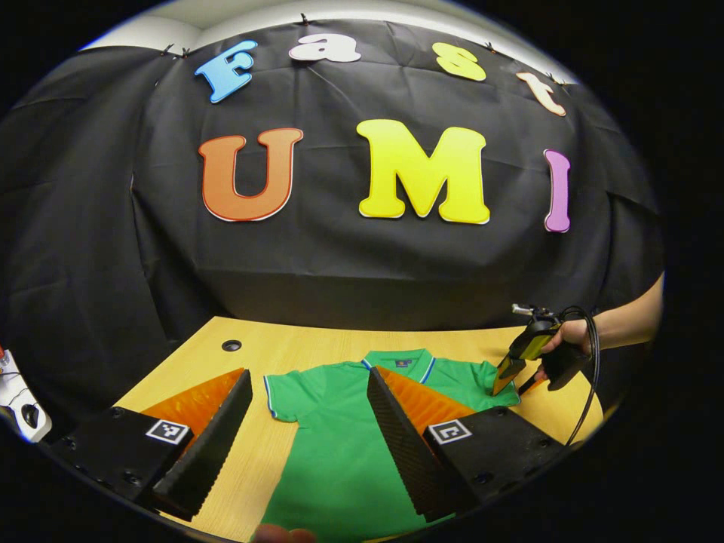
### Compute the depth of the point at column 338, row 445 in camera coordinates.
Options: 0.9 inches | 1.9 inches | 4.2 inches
4.2 inches

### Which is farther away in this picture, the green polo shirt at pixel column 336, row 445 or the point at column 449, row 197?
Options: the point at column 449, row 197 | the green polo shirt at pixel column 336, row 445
the point at column 449, row 197

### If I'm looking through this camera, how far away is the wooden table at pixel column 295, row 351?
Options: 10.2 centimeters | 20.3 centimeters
20.3 centimeters

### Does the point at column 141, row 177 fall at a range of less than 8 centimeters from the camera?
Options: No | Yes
No

